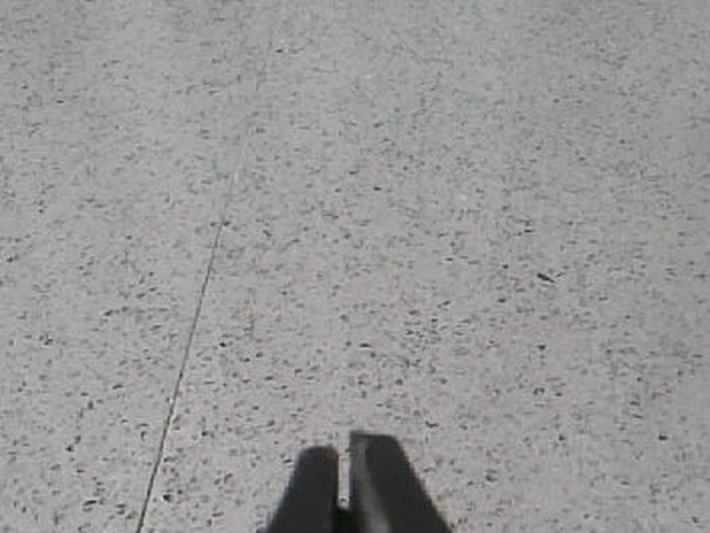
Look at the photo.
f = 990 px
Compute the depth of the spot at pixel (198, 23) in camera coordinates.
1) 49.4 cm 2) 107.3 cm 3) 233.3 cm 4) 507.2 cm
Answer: 1) 49.4 cm
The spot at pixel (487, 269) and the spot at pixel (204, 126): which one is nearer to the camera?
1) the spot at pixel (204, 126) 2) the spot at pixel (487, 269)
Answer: 2) the spot at pixel (487, 269)
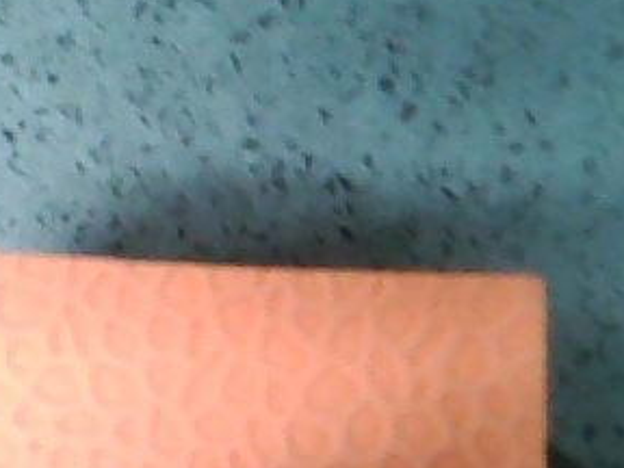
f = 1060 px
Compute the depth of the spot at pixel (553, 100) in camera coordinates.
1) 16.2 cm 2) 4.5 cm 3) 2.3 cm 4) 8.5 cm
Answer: 1) 16.2 cm
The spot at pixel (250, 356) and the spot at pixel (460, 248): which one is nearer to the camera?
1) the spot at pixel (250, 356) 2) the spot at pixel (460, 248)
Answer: 1) the spot at pixel (250, 356)
